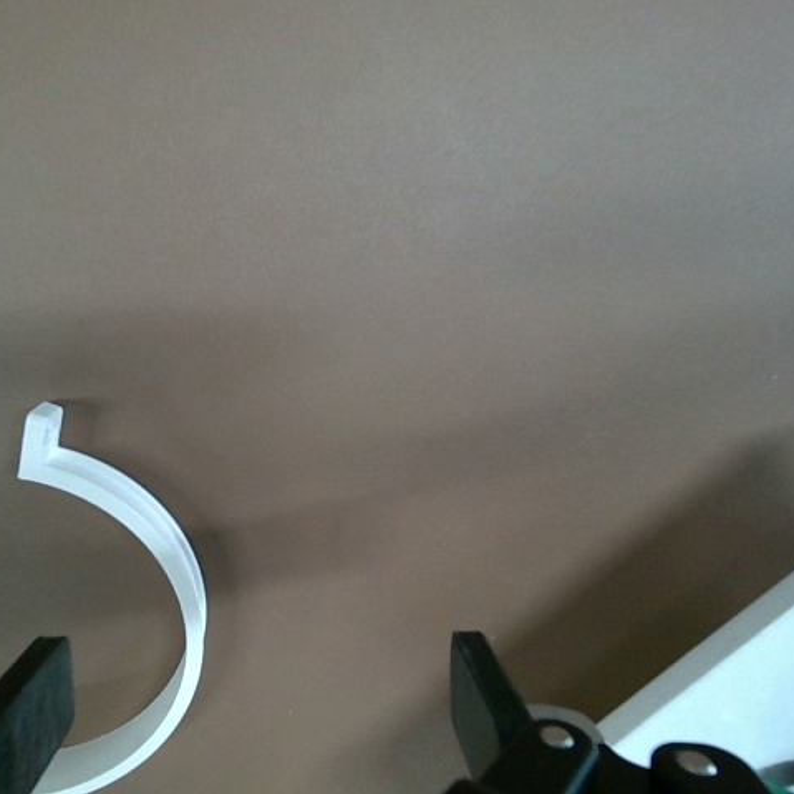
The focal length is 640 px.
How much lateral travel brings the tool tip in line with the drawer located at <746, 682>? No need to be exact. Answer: About 17cm to the right, I think.
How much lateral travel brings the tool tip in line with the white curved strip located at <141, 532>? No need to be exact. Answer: About 5cm to the left, I think.
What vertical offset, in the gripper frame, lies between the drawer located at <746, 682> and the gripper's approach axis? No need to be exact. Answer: Looks like 4cm down.
